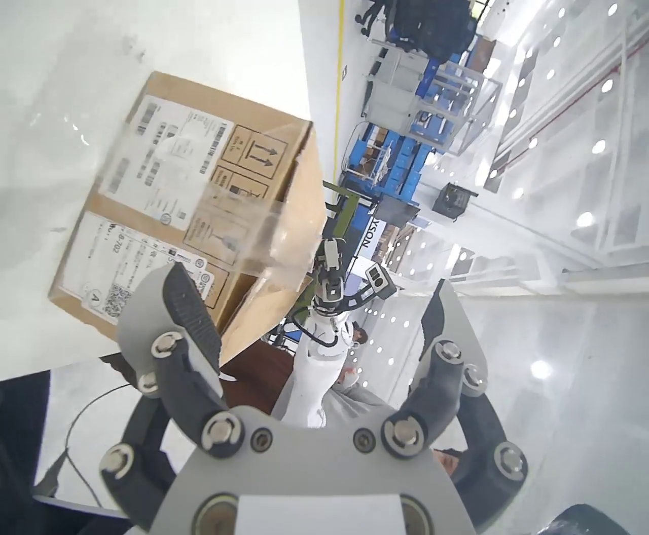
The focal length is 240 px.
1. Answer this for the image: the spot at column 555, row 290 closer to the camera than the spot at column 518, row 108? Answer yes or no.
yes
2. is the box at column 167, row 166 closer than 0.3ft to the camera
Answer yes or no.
no
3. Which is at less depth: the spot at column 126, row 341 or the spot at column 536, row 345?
the spot at column 126, row 341
